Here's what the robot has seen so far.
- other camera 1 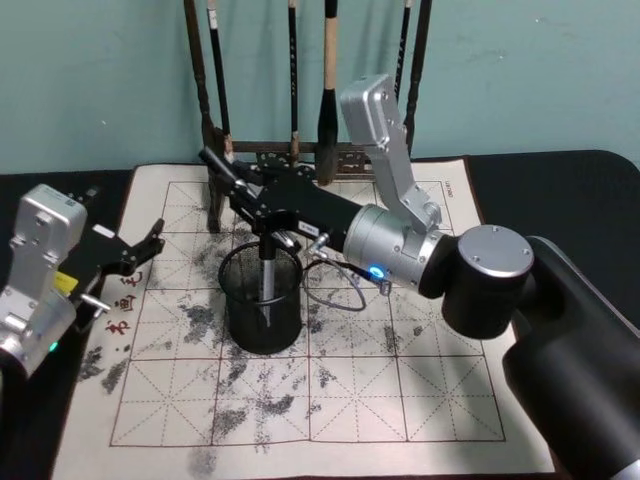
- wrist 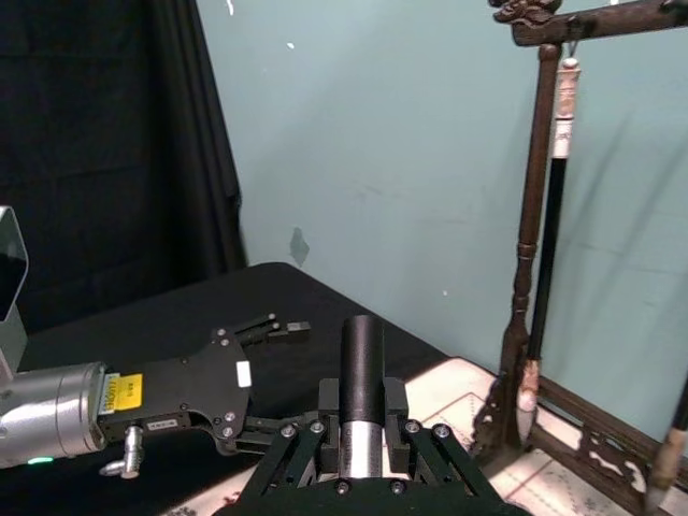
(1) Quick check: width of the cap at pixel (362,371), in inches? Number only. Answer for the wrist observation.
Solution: 0.6
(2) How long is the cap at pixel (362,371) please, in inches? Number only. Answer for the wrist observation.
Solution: 1.6
